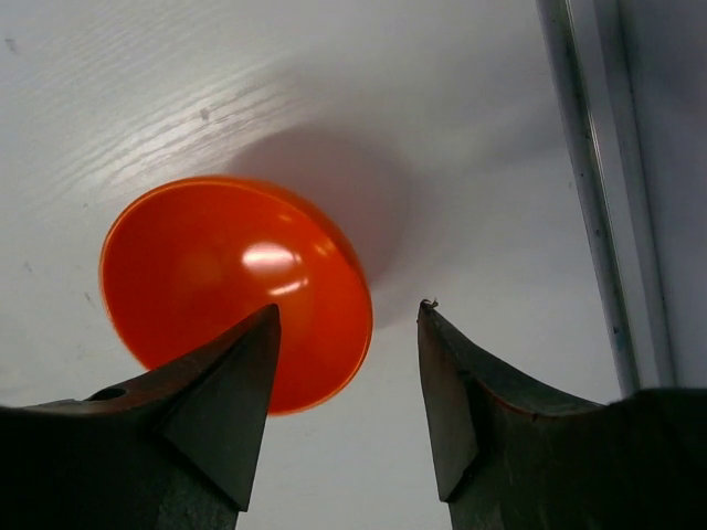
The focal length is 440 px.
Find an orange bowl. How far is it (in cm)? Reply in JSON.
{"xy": [207, 248], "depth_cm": 19.3}
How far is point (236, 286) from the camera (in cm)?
20.5
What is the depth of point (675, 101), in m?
0.160
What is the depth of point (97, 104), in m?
0.197
